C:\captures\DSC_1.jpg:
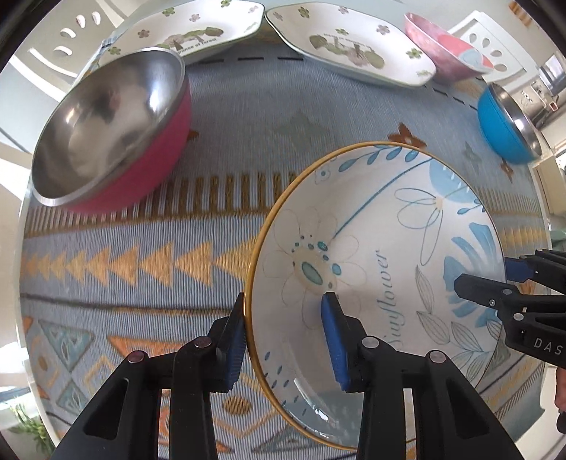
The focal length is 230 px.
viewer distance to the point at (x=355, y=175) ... 0.148m
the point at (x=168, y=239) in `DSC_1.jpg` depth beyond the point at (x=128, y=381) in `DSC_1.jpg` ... 0.094m
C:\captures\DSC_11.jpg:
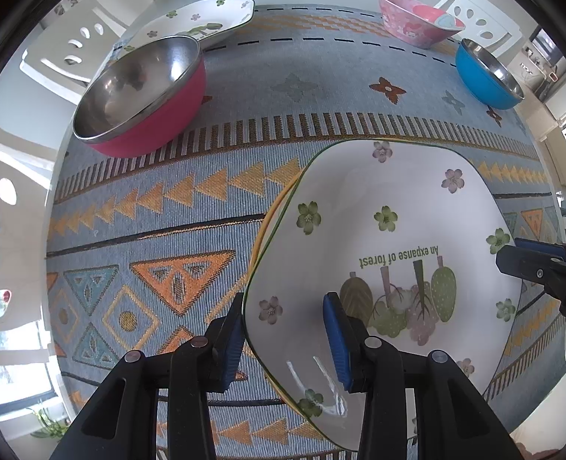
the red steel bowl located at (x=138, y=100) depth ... 0.152m
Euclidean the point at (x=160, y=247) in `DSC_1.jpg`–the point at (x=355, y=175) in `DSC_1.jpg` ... 0.142m
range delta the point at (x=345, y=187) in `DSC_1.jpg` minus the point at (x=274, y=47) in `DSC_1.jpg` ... -0.070m
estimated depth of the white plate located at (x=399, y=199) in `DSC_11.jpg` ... 0.142m
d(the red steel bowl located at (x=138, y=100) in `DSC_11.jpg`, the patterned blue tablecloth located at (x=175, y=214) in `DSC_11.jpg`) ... 0.118m
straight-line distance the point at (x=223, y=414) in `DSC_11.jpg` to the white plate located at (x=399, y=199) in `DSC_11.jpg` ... 0.194m
